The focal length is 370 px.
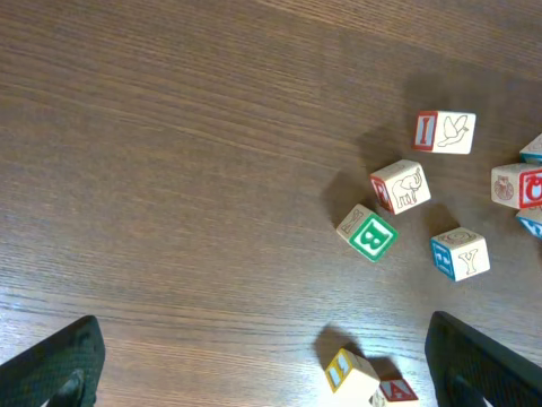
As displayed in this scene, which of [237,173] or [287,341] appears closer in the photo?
[237,173]

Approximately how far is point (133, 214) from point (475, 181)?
0.285 m

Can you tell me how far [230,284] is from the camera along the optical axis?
1.004 ft

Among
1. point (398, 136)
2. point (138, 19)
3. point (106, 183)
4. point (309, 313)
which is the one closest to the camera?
point (138, 19)

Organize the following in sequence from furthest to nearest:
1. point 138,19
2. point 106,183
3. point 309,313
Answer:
1. point 309,313
2. point 106,183
3. point 138,19

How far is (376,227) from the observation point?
10.90 inches

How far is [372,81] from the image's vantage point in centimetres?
28.5

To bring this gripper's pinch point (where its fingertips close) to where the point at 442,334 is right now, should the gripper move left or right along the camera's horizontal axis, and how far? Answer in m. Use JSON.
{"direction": "right", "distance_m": 0.043}

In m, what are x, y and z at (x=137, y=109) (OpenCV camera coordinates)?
(-0.098, -0.069, 0.268)

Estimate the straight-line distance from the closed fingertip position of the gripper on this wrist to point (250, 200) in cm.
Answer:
20.2

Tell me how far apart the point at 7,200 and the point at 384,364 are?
0.348m

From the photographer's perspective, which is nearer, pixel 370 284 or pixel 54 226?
pixel 54 226

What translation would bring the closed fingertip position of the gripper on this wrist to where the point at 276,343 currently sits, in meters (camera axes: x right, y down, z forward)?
(0.006, 0.089, 0.228)

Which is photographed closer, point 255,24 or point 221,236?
point 255,24

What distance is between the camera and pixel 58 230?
279 mm

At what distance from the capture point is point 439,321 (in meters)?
0.090

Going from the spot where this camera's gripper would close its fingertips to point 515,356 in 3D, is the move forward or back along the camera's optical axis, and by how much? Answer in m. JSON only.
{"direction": "back", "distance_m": 0.026}

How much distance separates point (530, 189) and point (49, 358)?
1.080 feet

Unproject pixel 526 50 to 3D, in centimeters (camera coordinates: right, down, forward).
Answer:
(20.7, -12.4, 29.5)

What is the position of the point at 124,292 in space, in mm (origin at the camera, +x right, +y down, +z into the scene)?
(-119, 72, 296)

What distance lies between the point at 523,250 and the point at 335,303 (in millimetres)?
181

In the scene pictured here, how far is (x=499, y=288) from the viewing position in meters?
0.340

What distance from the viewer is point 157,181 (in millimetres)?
281

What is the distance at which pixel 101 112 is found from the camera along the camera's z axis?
0.871ft

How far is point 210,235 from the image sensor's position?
295 mm

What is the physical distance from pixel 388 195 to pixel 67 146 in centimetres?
24.0

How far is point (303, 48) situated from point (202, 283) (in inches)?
7.91
